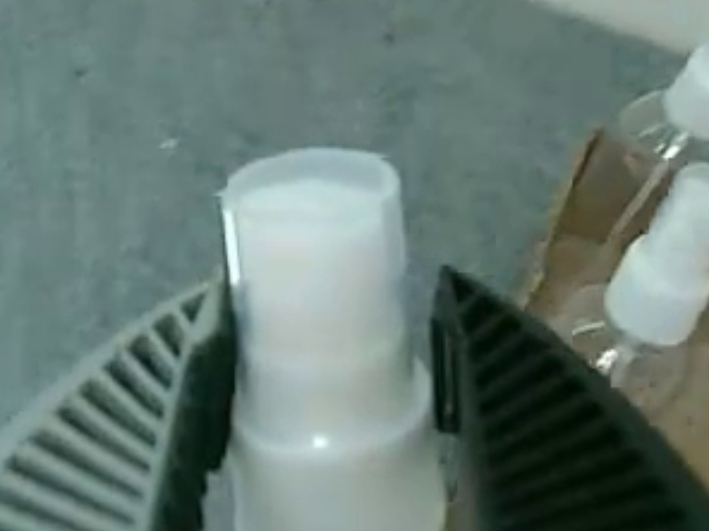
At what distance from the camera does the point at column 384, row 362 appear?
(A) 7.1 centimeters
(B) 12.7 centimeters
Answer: B
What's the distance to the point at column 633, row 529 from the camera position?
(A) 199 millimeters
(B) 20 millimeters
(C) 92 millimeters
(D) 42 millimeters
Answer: C
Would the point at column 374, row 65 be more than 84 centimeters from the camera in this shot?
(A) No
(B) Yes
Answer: A
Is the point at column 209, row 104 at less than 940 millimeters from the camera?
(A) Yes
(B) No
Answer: A
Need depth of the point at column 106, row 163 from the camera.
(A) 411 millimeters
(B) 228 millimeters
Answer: A
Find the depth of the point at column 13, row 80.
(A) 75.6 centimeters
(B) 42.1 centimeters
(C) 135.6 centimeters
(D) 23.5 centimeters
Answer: B
